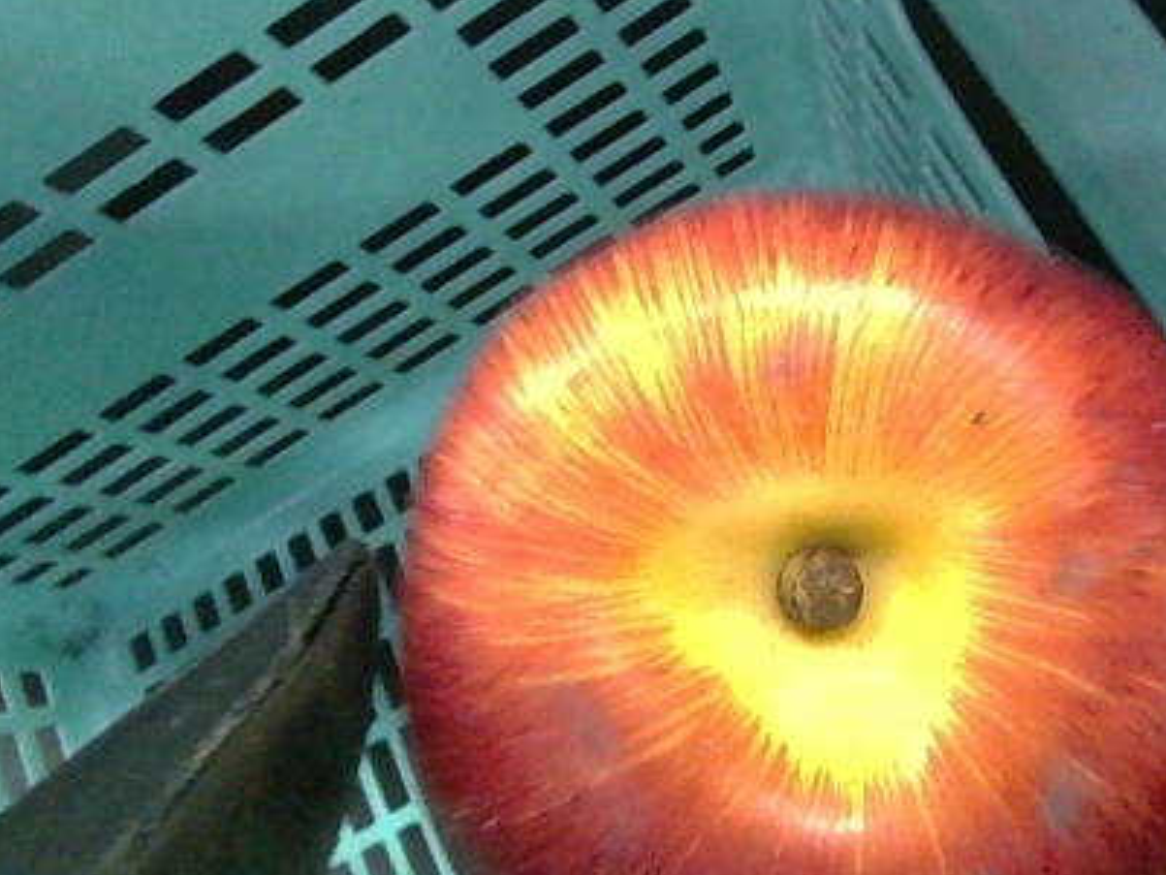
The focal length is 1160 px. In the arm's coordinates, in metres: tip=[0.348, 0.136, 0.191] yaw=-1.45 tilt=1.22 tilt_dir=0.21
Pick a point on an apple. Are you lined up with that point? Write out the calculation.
Apple: at (966, 460)
Going straight down, the gripper lands at: (824, 590)
Offset right in the image: about 0.014 m
Offset up in the image: about -0.001 m
Image right, in the arm's axes = (cos(yaw), sin(yaw)) = (cos(-1.45), sin(-1.45)) = (0.121, -0.993)
Image up, in the arm's axes = (-sin(yaw), cos(yaw)) = (0.993, 0.121)
Move = offset right * image right + offset up * image up = 0.014 * (0.121, -0.993) + (-0.001) * (0.993, 0.121) = (0.001, -0.014) m
Target = tip + move = (0.348, 0.136) + (0.001, -0.014) = (0.349, 0.122) m
Length of the move = sqrt(0.001^2 + (-0.014)^2) = 0.014 m
Lined up (within 0.02 m)? 0.014 < 0.02, so yes
